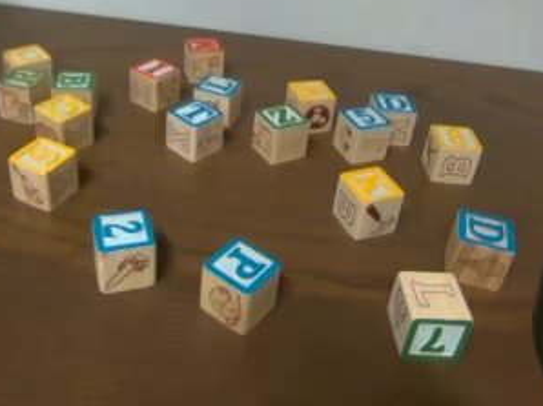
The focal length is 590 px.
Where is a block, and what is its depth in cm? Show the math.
Position in the image: (243, 270)
Edges: (206, 262), (272, 306)
Size in pixels = sqrt((272 - 206)^2 + (306 - 262)^2) = 79 px
Actual size ≈ 4.2 cm
Depth = focal length * actual size / size in pixels = 590 * 4.2 / 79 = 31.4 cm
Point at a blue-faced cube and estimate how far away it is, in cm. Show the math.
Position in the image: (481, 241)
Edges: (471, 285), (490, 213)
Size in pixels = sqrt((490 - 471)^2 + (285 - 213)^2) = 74 px
Actual size ≈ 4.3 cm
Depth = focal length * actual size / size in pixels = 590 * 4.3 / 74 = 34.3 cm
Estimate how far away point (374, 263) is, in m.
0.348
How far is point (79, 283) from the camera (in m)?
0.319
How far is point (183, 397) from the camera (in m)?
0.266
